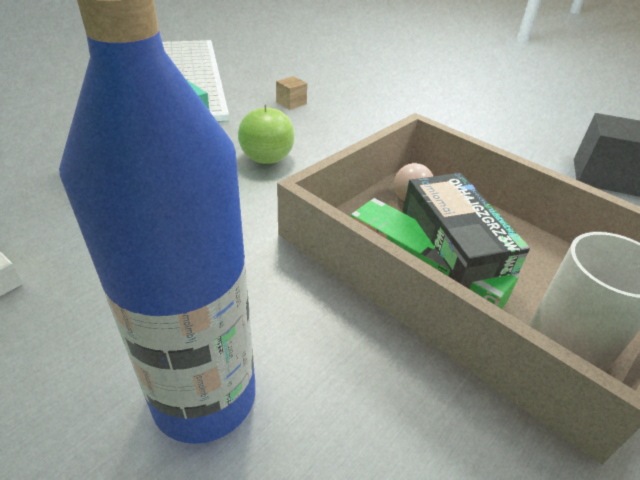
How far into the scene is the cube @ (x=291, y=92), counting from the camera? A rough figure will do. -> 79 cm.
Which one is less deep in the scene, the box @ (x=464, y=228) or the bottle @ (x=162, y=224)? -> The bottle.
Is the spot at (x=367, y=460) more remote from the camera than the spot at (x=633, y=179)? -> Nope.
Straight-line distance, the bottle @ (x=162, y=224) to the box @ (x=464, y=228)? A rough figure will do. -> 32 cm.
Say how far the spot at (x=416, y=143) is from the cube @ (x=291, y=92). A rough figure will do. -> 25 cm.
How far off is the spot at (x=357, y=452) from whoever took this picture? A rough figure will do. -> 36 cm.
